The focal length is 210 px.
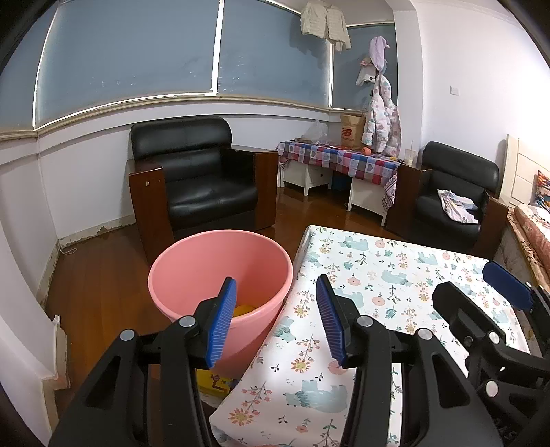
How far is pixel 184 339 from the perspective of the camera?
6.6 centimetres

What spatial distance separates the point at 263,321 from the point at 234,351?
0.077m

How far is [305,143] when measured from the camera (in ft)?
6.923

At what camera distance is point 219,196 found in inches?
45.72

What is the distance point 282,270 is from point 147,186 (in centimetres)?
84.8

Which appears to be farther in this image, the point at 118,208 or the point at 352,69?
the point at 352,69

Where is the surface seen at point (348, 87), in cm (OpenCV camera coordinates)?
(88.7, -171.7, 208.6)

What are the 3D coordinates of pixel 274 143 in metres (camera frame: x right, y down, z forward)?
(-0.019, -0.885, 2.129)

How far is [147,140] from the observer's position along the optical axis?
1183 millimetres

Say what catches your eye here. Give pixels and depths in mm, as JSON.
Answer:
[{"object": "tabletop", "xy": [395, 275], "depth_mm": 353}, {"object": "pink bucket", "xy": [220, 271], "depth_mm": 425}]

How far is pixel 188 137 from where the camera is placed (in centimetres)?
136.3

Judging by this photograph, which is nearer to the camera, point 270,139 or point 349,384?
point 349,384

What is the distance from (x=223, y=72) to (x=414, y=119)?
71.46 inches

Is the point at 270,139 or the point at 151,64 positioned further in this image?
the point at 270,139

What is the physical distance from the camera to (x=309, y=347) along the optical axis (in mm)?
229

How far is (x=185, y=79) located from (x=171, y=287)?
66.65 inches

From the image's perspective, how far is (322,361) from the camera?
21.1cm

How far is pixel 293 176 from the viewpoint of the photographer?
7.377 feet
